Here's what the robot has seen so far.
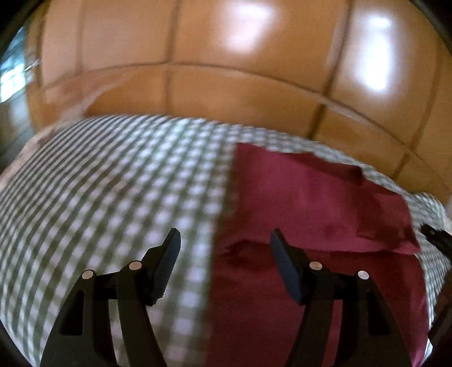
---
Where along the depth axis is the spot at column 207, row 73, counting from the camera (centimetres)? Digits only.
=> 33.5
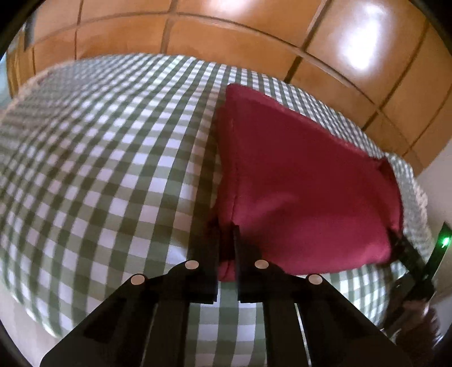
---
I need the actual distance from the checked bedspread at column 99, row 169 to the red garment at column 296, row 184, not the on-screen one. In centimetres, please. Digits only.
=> 20.9
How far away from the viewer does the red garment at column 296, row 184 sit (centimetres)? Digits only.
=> 17.6
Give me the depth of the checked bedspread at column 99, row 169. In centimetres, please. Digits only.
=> 14.4
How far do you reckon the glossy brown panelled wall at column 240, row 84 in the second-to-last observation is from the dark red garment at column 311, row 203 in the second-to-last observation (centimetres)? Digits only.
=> 30.1
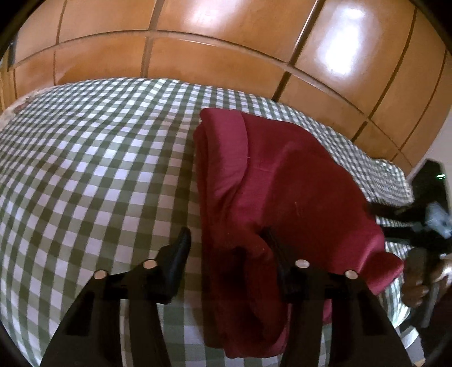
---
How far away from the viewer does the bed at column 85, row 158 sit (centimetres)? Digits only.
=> 16.1
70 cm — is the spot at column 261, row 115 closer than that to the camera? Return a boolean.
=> true
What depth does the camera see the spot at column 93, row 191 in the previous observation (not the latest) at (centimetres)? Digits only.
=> 13.1
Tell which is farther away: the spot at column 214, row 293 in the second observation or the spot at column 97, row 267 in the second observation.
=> spot at column 97, row 267 in the second observation
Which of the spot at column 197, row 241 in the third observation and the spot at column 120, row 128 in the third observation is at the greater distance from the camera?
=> spot at column 120, row 128 in the third observation
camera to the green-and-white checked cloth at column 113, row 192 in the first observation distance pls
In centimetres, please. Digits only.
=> 20.7
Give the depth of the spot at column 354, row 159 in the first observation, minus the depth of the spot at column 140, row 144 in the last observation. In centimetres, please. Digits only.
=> 16.6
